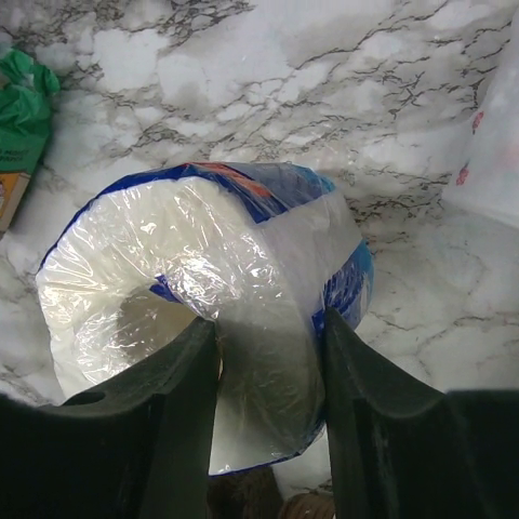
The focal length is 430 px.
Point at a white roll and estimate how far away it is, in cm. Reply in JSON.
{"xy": [252, 248], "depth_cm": 11.9}
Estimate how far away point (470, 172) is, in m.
0.15
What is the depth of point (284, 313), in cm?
12.1
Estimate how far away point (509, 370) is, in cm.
23.0
